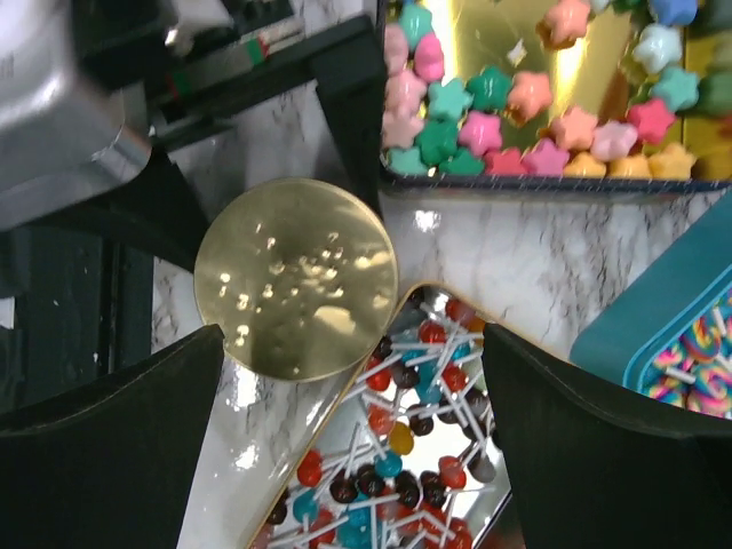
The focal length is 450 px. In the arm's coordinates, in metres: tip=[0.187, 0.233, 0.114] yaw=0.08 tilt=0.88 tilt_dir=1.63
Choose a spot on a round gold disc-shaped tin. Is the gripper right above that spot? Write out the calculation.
Round gold disc-shaped tin: pixel (295, 277)
Going straight down, the gripper lands at: (351, 326)
Offset right in the image ~ -0.022 m
Offset up in the image ~ 0.020 m
Image right, in the arm's axes = (cos(yaw), sin(yaw)) = (cos(0.08), sin(0.08)) = (0.997, 0.080)
Image up, in the arm's axes = (-sin(yaw), cos(yaw)) = (-0.080, 0.997)
Move = offset right * image right + offset up * image up = -0.022 * (0.997, 0.080) + 0.020 * (-0.080, 0.997) = (-0.024, 0.018) m
Target = tip + move = (0.187, 0.233) + (-0.024, 0.018) = (0.163, 0.251) m
Length of the move = sqrt((-0.024)**2 + 0.018**2) = 0.030 m
Lined up (within 0.02 m)? 0.030 >= 0.02, so no
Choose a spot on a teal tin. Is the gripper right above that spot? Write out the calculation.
Teal tin: pixel (690, 277)
Going straight down, the gripper lands at: (351, 326)
Offset right in the image ~ 0.164 m
Offset up in the image ~ 0.019 m
Image right, in the arm's axes = (cos(yaw), sin(yaw)) = (cos(0.08), sin(0.08)) = (0.997, 0.080)
Image up, in the arm's axes = (-sin(yaw), cos(yaw)) = (-0.080, 0.997)
Move = offset right * image right + offset up * image up = 0.164 * (0.997, 0.080) + 0.019 * (-0.080, 0.997) = (0.162, 0.032) m
Target = tip + move = (0.187, 0.233) + (0.162, 0.032) = (0.349, 0.265) m
Length of the move = sqrt(0.162**2 + 0.032**2) = 0.165 m
Lined up (within 0.02 m)? 0.165 >= 0.02, so no
